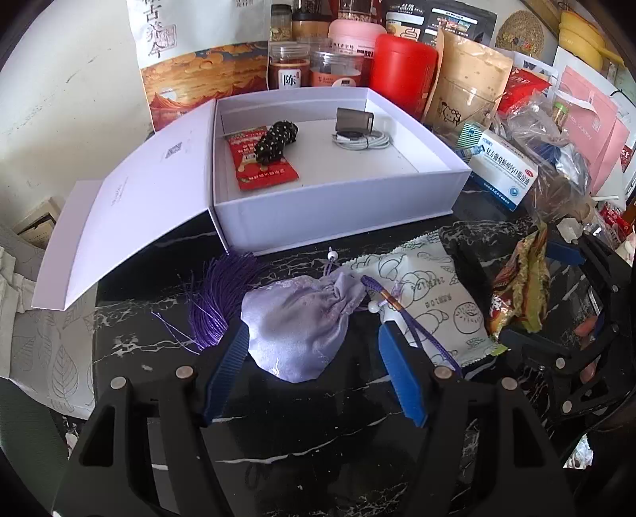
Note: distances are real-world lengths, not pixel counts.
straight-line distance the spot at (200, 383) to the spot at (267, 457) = 89 mm
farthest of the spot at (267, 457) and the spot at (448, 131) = The spot at (448, 131)
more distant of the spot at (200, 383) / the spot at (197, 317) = The spot at (197, 317)
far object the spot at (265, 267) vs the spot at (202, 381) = The spot at (265, 267)
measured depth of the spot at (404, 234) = 211 mm
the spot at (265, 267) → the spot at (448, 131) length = 332 mm
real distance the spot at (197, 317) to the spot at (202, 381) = 94 mm
